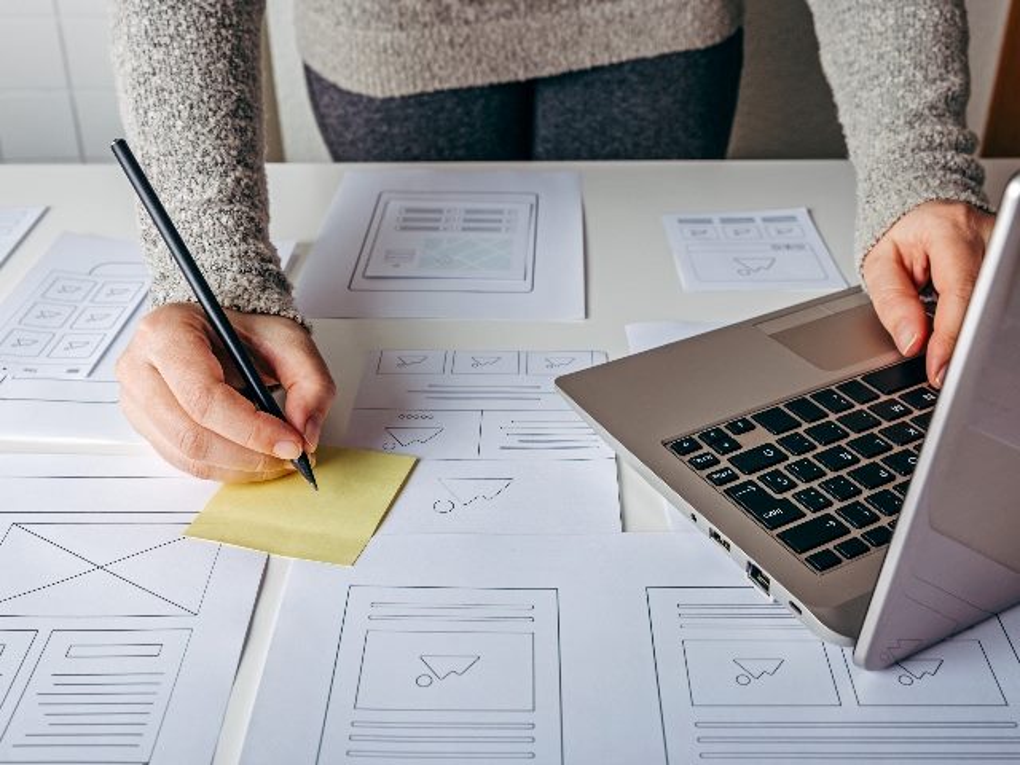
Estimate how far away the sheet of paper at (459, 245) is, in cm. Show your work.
Edge pixels: (305, 259), (586, 259)
Physical span ≈ 22.2 cm
Span in the image = 586 - 305 = 281 px
Focal length ≈ 1110 px
Distance = focal length * physical span / span in the image = 1110 * 22.2 / 281 = 87.7 cm
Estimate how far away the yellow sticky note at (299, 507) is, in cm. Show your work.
Edge pixels: (186, 534), (416, 461)
Physical span ≈ 12.6 cm
Span in the image = sqrt((416 - 186)^2 + (534 - 461)^2) = 241 px
Distance = focal length * physical span / span in the image = 1110 * 12.6 / 241 = 58.0 cm
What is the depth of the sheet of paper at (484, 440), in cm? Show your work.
Edge pixels: (345, 440), (604, 442)
Physical span ≈ 15.0 cm
Span in the image = sqrt((604 - 345)^2 + (442 - 440)^2) = 259 px
Distance = focal length * physical span / span in the image = 1110 * 15.0 / 259 = 64.3 cm
